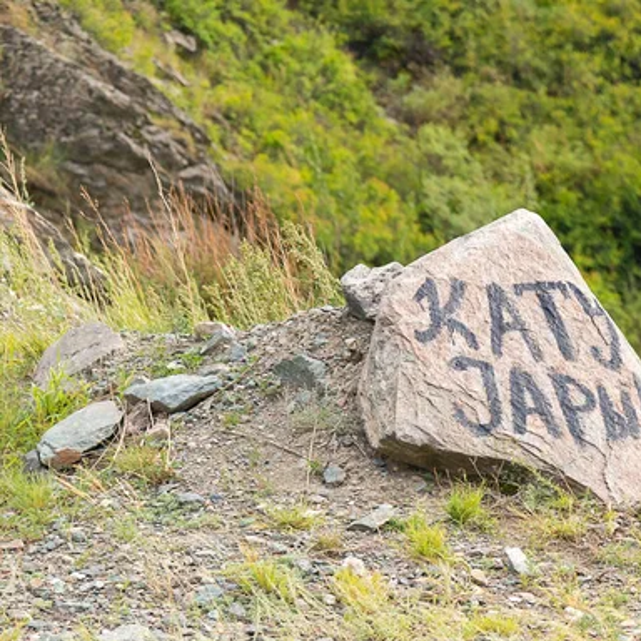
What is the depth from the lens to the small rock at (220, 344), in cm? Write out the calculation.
Edges: (199, 353), (235, 335)
True span across the view ≈ 16.0 cm
Span in pixels = sqrt((235 - 199)^2 + (353 - 335)^2) = 40 px
Focal length ≈ 2650 px
Distance from the camera = focal length * true span / span in pixels = 2650 * 16.0 / 40 = 1060.0 cm
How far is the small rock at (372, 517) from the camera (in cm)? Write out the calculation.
Edges: (352, 529), (391, 505)
True span across the view ≈ 15.1 cm
Span in pixels = sqrt((391 - 352)^2 + (529 - 505)^2) = 46 px
Distance from the camera = focal length * true span / span in pixels = 2650 * 15.1 / 46 = 869.9 cm
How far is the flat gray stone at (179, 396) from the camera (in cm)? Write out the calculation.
Edges: (129, 401), (222, 380)
True span across the view ≈ 35.8 cm
Span in pixels = sqrt((222 - 129)^2 + (401 - 380)^2) = 95 px
Distance from the camera = focal length * true span / span in pixels = 2650 * 35.8 / 95 = 998.6 cm
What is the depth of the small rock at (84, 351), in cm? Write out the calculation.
Edges: (34, 383), (118, 332)
True span across the view ≈ 39.6 cm
Span in pixels = sqrt((118 - 34)^2 + (383 - 332)^2) = 98 px
Distance from the camera = focal length * true span / span in pixels = 2650 * 39.6 / 98 = 1070.8 cm
